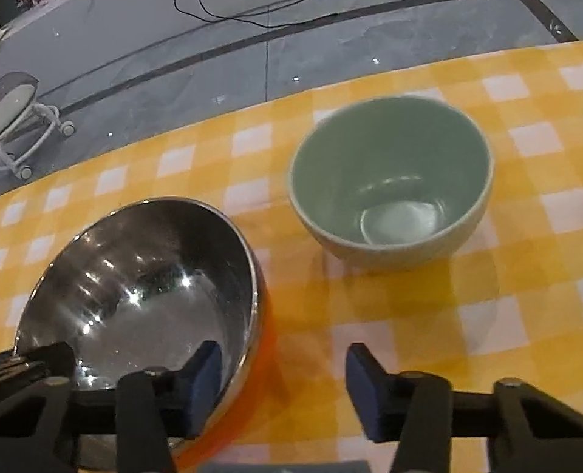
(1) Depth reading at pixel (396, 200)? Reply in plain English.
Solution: Around 246 mm.
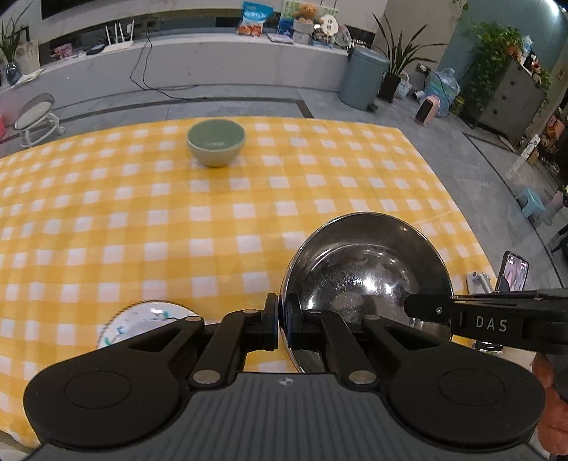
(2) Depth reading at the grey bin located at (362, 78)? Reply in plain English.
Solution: Around 1357 mm.
